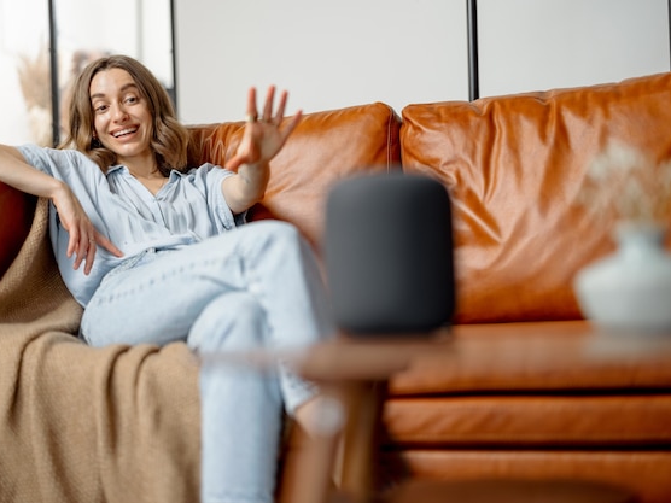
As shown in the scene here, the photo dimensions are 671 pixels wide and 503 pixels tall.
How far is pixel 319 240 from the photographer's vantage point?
212cm

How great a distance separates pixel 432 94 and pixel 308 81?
0.45 metres

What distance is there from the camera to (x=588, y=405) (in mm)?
1510

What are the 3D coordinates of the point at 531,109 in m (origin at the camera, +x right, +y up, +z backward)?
(0.43, 0.31, -2.07)

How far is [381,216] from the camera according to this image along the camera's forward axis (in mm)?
888

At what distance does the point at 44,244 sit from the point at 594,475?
3.70ft

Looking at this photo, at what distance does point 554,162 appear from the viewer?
199cm

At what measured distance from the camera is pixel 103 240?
1.84 m

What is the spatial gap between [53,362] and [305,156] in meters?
0.84

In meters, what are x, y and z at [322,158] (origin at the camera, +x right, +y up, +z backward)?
(-0.03, 0.21, -2.15)

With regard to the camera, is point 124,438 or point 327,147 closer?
point 124,438

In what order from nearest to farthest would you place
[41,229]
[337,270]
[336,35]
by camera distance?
1. [337,270]
2. [41,229]
3. [336,35]

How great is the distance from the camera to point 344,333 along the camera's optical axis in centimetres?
92

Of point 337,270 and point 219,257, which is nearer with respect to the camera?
point 337,270

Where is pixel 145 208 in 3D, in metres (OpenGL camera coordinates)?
(-0.40, 0.09, -2.01)

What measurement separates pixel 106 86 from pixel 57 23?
171 cm

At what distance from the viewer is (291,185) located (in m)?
2.14

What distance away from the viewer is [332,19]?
3.31 m

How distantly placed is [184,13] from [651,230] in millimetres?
2881

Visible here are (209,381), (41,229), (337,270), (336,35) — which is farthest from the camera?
(336,35)

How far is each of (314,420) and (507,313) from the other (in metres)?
0.74

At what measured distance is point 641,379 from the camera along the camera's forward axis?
59.8 inches

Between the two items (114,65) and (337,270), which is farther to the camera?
(114,65)
